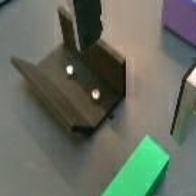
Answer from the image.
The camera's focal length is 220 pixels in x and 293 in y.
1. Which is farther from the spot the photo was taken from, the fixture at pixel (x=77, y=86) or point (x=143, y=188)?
the fixture at pixel (x=77, y=86)
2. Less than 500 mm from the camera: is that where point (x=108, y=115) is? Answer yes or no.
yes
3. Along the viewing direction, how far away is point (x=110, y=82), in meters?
approx. 0.293 m
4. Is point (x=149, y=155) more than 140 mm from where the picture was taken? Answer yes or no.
yes
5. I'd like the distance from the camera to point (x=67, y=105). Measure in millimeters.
approx. 274 mm
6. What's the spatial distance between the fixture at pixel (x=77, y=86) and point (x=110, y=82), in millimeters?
approx. 44 mm
